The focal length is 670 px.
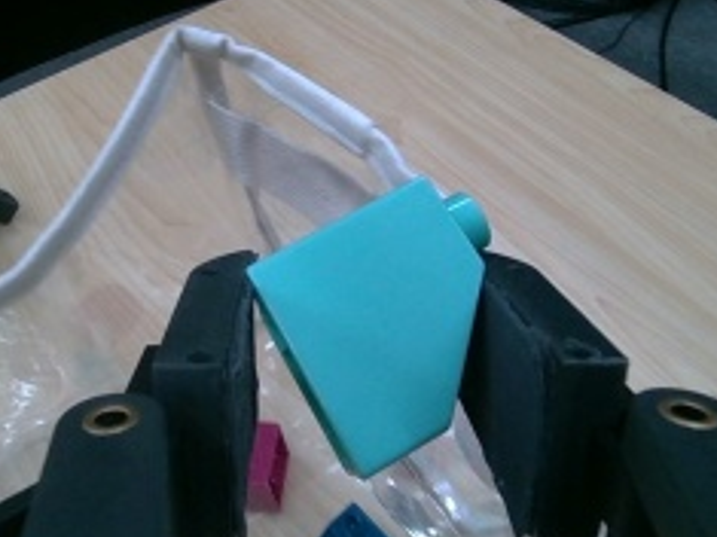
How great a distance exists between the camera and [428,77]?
0.518 meters

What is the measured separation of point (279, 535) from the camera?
0.313m

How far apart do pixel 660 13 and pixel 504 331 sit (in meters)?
1.843

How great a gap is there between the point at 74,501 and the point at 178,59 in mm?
176

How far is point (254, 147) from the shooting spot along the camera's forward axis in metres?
0.237

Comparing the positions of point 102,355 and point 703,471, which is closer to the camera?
point 703,471

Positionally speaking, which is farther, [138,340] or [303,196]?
[138,340]

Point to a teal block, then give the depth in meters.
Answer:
(367, 321), 0.092 meters

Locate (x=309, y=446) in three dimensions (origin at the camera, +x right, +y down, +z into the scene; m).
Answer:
(-0.025, 0.091, 0.339)

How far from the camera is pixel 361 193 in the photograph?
23.5 cm

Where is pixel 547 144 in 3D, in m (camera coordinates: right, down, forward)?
(0.130, -0.086, 0.470)

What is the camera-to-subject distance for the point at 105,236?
0.426 metres

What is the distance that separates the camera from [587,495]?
0.077 metres

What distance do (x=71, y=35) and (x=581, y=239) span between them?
91.9cm

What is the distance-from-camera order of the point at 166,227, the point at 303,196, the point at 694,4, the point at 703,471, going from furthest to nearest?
1. the point at 694,4
2. the point at 166,227
3. the point at 303,196
4. the point at 703,471

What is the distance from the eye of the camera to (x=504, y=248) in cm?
41.5

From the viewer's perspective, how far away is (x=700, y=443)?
64 mm

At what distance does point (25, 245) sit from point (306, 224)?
0.187 m
